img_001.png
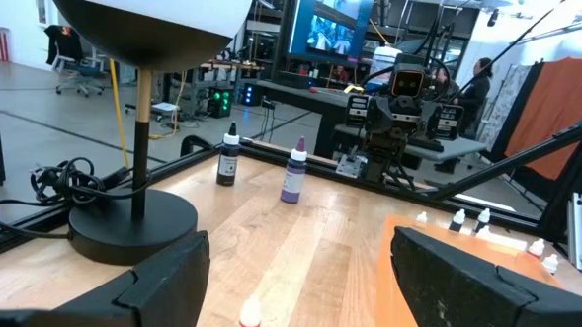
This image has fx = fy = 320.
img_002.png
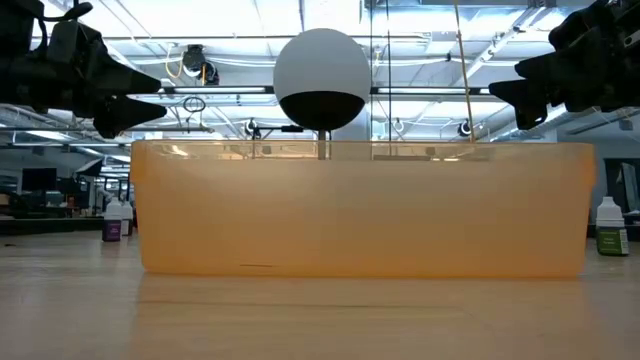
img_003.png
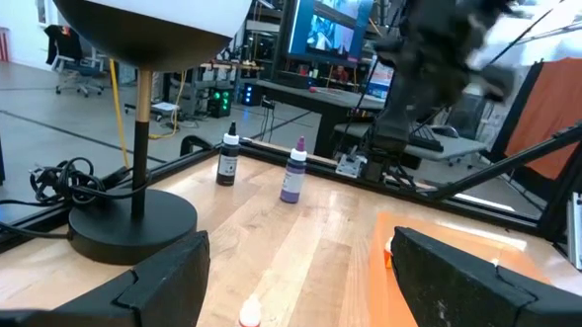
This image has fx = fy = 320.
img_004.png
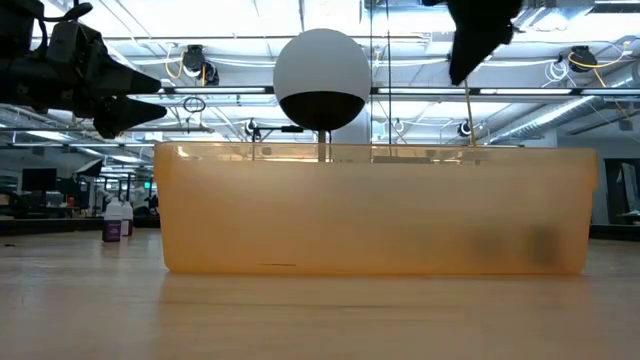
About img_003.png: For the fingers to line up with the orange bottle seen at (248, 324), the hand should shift 2.8 centimetres to the left.
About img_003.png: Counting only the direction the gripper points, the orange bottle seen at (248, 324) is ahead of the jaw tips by 11.7 centimetres.
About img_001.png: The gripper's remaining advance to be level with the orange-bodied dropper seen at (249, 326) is 11.7 centimetres.
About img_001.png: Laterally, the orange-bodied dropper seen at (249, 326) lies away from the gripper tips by 2.7 centimetres to the left.
